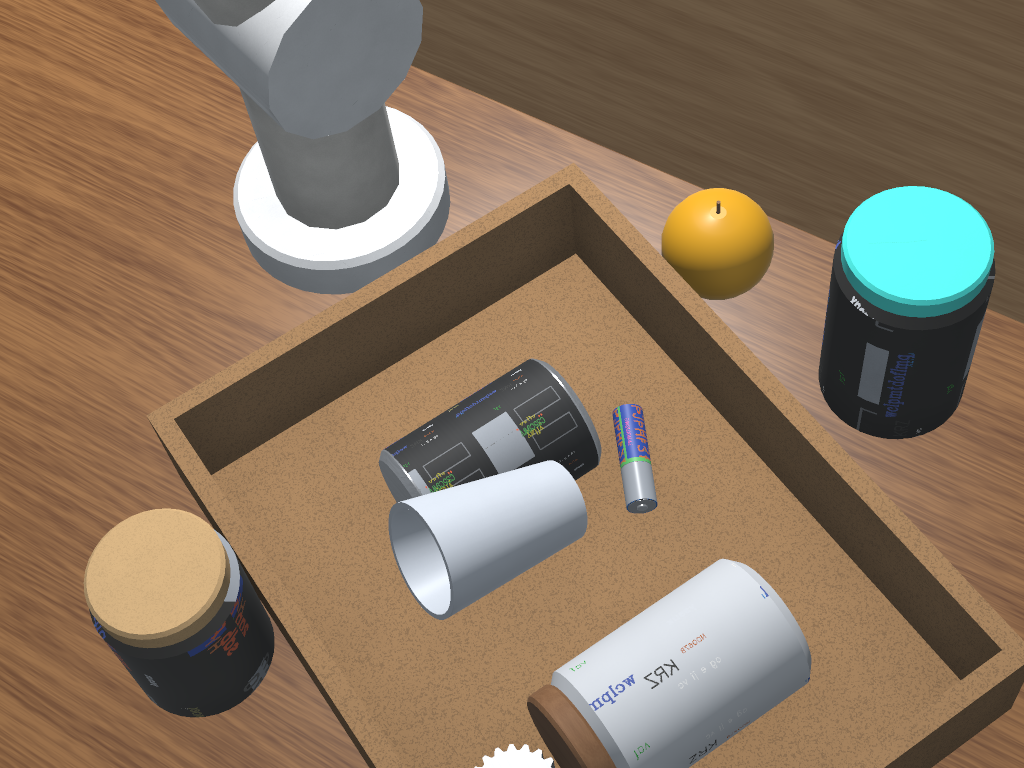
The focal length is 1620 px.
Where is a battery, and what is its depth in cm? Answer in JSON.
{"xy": [634, 459], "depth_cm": 94.4}
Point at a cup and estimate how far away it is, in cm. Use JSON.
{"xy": [483, 534], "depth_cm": 83.3}
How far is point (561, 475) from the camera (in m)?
0.870
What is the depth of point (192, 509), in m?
0.978
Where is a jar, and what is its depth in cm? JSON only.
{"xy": [179, 612], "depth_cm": 81.9}
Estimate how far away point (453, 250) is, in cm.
96.9
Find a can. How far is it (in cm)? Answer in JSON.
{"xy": [495, 435], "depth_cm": 89.7}
